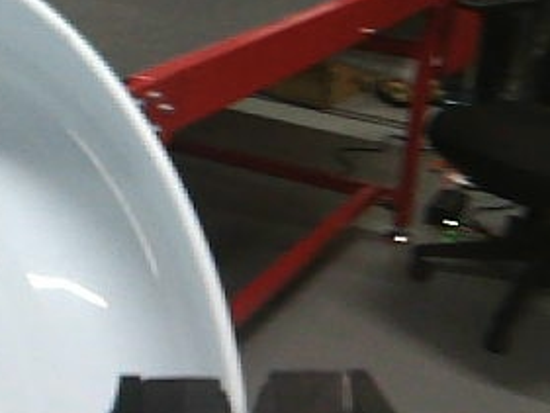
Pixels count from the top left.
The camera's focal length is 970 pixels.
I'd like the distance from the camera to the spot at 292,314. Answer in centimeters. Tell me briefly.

Looks like 221.9 centimetres.

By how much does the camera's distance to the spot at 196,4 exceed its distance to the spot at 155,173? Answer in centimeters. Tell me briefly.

About 155.8 centimetres.

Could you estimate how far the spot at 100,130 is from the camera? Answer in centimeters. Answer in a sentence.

I'd say 16.0 centimetres.

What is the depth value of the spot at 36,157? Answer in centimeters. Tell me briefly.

17.1 centimetres or so.

